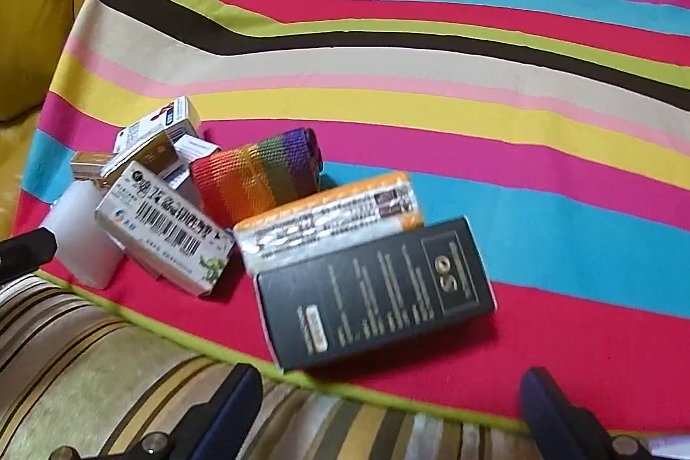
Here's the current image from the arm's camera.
Moving the barcode the least distance sideways to touch a side border, which border, right or left, would it touch?
left
After spinning the image half a turn, is the barcode on the left-hand side?
no
